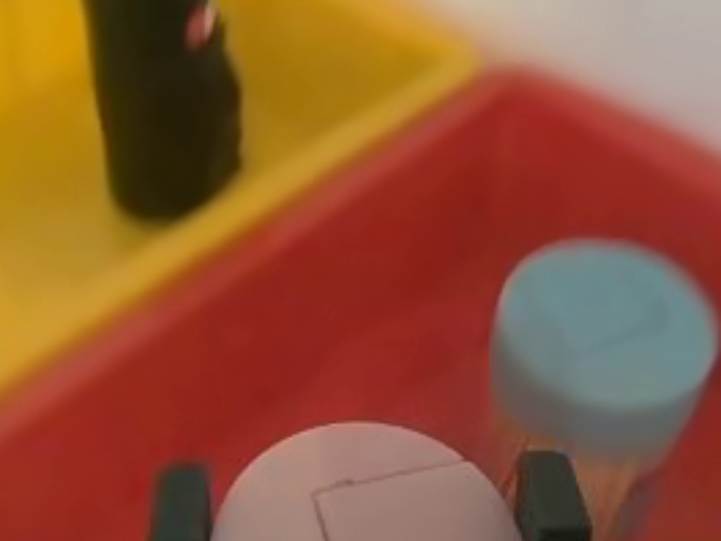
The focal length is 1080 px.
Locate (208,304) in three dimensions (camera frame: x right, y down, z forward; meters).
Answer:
(-0.039, 0.009, 0.274)

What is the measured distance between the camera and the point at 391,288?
1.101 ft

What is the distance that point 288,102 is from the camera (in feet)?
1.397

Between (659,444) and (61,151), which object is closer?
(659,444)

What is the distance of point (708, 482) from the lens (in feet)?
1.009

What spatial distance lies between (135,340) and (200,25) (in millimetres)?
120

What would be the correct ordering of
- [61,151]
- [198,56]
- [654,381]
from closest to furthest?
1. [654,381]
2. [198,56]
3. [61,151]

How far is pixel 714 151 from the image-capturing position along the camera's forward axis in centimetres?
32.7

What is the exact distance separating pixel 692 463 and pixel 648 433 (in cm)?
9.2

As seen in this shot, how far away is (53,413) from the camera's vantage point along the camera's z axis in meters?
0.248

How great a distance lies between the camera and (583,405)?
0.223 meters

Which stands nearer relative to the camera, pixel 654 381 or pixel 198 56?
pixel 654 381

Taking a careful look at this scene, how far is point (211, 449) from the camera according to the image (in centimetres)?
30.2

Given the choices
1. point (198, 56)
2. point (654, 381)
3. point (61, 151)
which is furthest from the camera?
point (61, 151)

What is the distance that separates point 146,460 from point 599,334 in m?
0.124

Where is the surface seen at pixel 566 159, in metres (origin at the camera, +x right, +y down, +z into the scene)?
(0.065, -0.035, 0.342)

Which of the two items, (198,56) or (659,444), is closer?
(659,444)

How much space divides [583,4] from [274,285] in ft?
0.495

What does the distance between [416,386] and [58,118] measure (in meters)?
0.186

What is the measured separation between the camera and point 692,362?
0.227m

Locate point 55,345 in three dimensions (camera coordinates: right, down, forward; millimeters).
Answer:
(-73, 18, 256)

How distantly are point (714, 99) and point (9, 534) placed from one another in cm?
24.1

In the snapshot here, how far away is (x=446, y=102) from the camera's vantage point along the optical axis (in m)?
0.331
